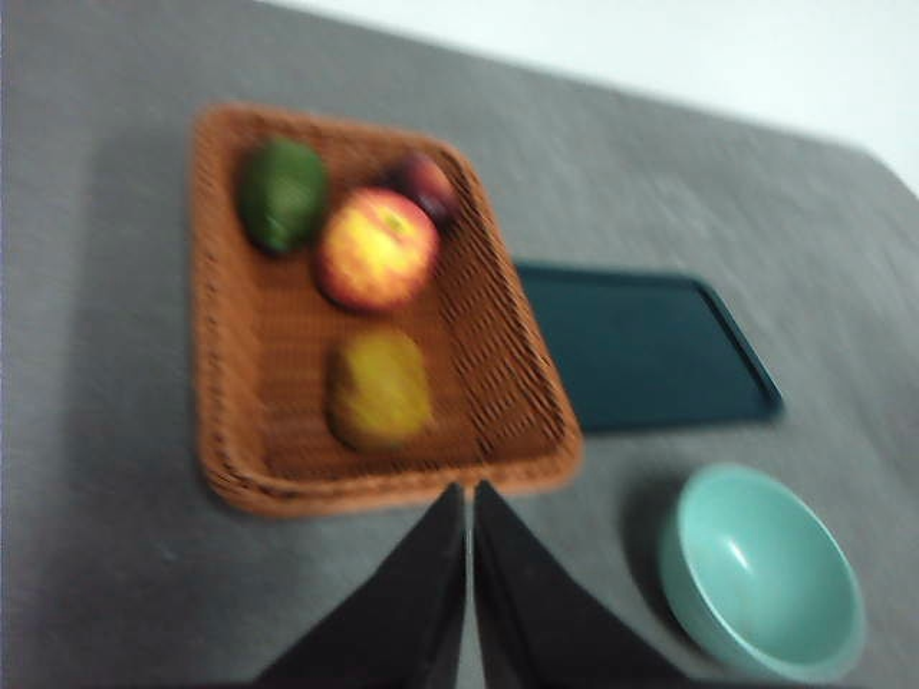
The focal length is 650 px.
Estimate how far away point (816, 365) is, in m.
0.618
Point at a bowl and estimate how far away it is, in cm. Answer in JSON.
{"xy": [761, 573], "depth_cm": 42.3}
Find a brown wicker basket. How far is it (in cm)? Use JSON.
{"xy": [231, 432], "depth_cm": 28.8}
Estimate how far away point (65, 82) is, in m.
0.471
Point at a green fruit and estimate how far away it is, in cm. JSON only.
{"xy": [283, 194], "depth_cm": 39.8}
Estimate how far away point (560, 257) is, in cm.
56.9
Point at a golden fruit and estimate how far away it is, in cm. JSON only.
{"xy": [381, 389], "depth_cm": 34.0}
